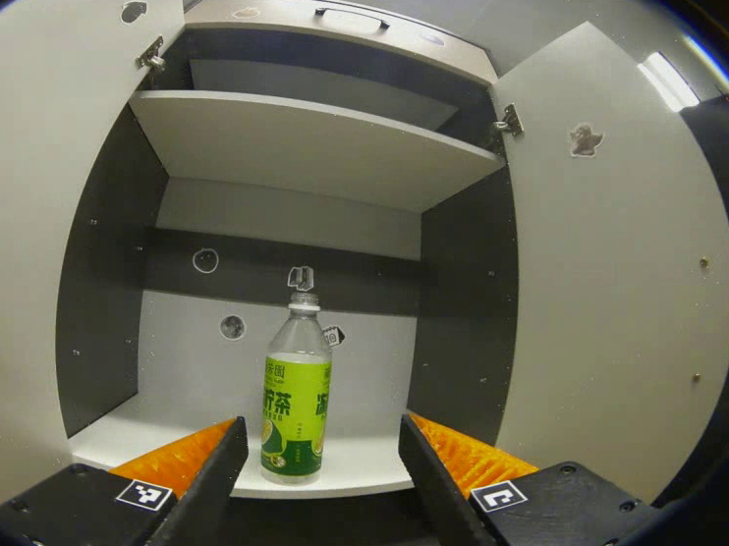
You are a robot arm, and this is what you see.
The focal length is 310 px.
Edge to edge, the bottle spans 5.5 cm.
The bottle is at a depth of 24.4 cm.
